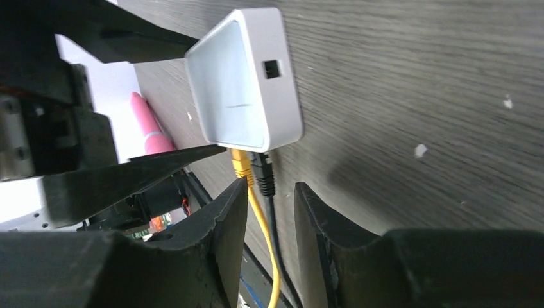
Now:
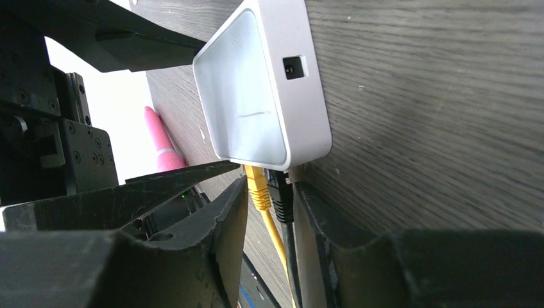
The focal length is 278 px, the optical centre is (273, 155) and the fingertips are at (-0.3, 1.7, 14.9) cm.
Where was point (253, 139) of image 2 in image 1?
[238, 127]
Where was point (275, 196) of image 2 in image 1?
[258, 173]
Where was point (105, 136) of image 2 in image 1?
[107, 121]
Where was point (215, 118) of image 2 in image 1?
[204, 106]
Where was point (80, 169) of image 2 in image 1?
[88, 149]
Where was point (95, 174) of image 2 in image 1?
[101, 153]
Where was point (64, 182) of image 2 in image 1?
[77, 159]
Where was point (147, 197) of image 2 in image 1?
[146, 174]
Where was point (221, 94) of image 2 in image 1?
[210, 86]
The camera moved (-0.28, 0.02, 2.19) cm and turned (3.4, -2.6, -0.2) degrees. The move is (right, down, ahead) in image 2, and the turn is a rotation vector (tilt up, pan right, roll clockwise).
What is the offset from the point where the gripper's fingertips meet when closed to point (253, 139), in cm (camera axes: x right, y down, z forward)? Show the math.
In image 1: (238, 127)
Lens distortion: small
Corrected for the turn = (238, 127) rotated by (-3.4, 2.6, 0.2) degrees = (251, 144)
Disparity in y = 144 - 139 = 5 px, too small to triangulate
Depth ~ 13.6 cm
Right of the camera = (x - centre x) * depth / focal length = (253 - 273) * 13.6 / 278 = -1.0 cm
Down from the camera = (y - centre y) * depth / focal length = (139 - 155) * 13.6 / 278 = -0.8 cm
From the fingertips = (right, down, depth) - fingertips = (-1.0, -0.8, 13.6) - (-0.3, 1.7, 14.9) = (-0.7, -2.5, -1.3) cm
Would closing now pinch that exact spot? no
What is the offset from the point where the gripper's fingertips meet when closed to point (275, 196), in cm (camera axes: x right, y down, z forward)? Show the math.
In image 1: (258, 173)
Lens distortion: small
Corrected for the turn = (258, 173) rotated by (-3.4, 2.6, 0.2) degrees = (270, 190)
Disparity in y = 190 - 196 = -6 px, too small to triangulate
Depth ~ 14.9 cm
Right of the camera = (x - centre x) * depth / focal length = (275 - 273) * 14.9 / 278 = 0.1 cm
Down from the camera = (y - centre y) * depth / focal length = (196 - 155) * 14.9 / 278 = 2.2 cm
From the fingertips = (right, down, depth) - fingertips = (0.1, 2.2, 14.9) - (-0.3, 1.7, 14.9) = (0.4, 0.5, 0.0) cm
Would closing now pinch that exact spot? yes
